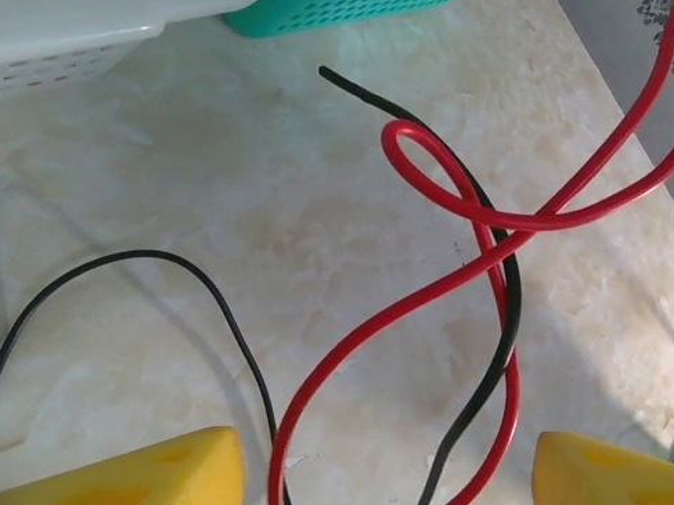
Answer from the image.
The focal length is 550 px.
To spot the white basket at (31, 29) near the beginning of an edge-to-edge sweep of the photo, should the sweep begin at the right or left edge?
left

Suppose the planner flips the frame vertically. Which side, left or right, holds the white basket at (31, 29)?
left

